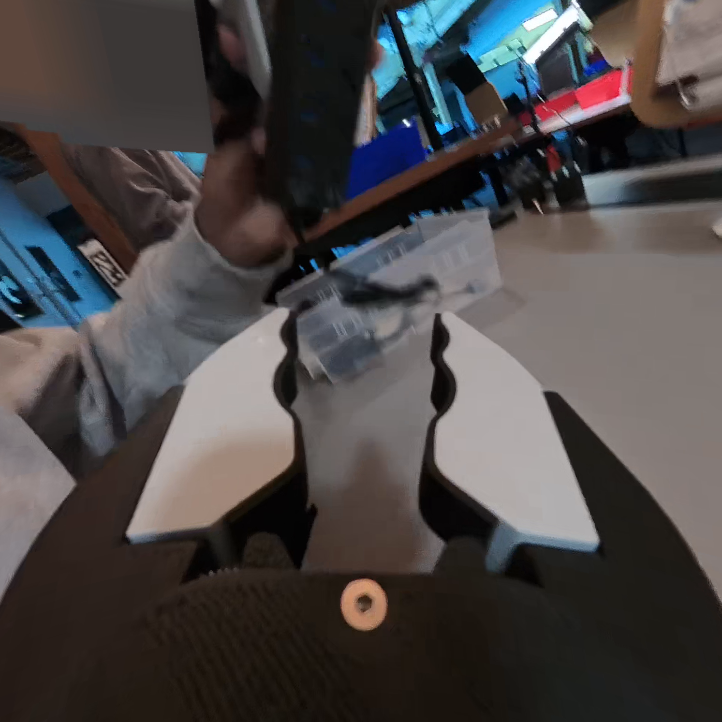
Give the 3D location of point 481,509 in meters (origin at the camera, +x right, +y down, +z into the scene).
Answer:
(0.021, 0.025, 0.068)

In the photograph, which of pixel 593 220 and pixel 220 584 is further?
pixel 593 220

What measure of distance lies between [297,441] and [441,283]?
441 mm

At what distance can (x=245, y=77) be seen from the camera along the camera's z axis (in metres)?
0.202

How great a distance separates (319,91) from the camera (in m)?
0.176

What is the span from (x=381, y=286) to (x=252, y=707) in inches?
17.61

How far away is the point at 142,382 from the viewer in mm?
349

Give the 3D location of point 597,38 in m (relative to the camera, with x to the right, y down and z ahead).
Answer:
(1.078, -1.471, 1.656)

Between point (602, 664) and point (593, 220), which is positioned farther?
point (593, 220)

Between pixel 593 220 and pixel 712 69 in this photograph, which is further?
pixel 593 220

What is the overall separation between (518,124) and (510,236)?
39.3 cm

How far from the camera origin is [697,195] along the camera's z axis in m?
0.484

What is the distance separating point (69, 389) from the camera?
364 millimetres

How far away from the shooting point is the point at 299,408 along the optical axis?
0.483 meters

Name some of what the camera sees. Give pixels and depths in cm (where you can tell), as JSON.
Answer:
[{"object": "grey table", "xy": [630, 373], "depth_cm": 28.6}, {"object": "clear plastic box", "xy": [404, 314]}, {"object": "grey sleeve", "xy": [163, 314], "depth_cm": 31.8}, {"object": "black cable", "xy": [379, 291]}]

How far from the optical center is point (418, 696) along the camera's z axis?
0.150 ft

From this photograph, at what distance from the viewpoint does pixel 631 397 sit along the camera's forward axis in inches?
10.50

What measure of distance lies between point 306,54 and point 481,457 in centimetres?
18.8
